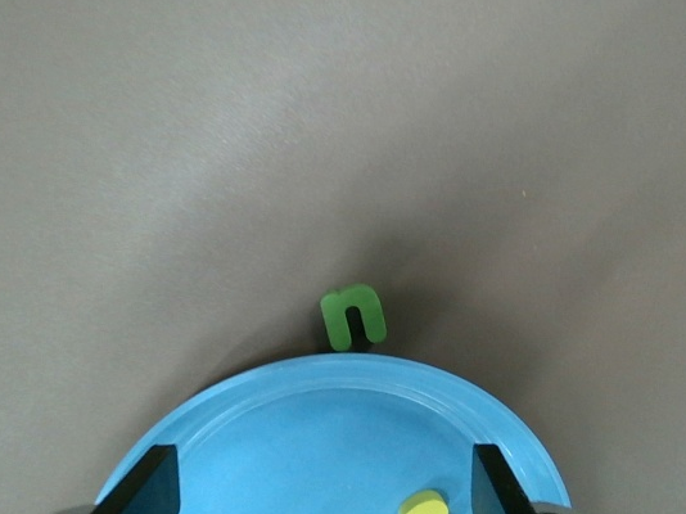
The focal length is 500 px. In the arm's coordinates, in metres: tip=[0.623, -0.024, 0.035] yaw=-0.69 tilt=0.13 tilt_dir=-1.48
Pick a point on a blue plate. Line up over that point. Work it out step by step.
Blue plate: pixel (305, 452)
Spot straight below the gripper: (324, 403)
Offset right in the picture: about -0.009 m
Offset up in the picture: about -0.022 m
Picture right, in the arm's axes = (cos(yaw), sin(yaw)) = (cos(-0.69), sin(-0.69)) = (0.771, -0.637)
Picture up, in the arm's axes = (-sin(yaw), cos(yaw)) = (0.637, 0.771)
Move = offset right * picture right + offset up * picture up = -0.009 * (0.771, -0.637) + (-0.022) * (0.637, 0.771) = (-0.021, -0.011) m
Target = tip + move = (0.623, -0.024) + (-0.021, -0.011) = (0.602, -0.035) m
Length of the move = sqrt((-0.021)^2 + (-0.011)^2) = 0.024 m
Lined up to begin with (within 0.02 m)? 0.024 >= 0.02, so no
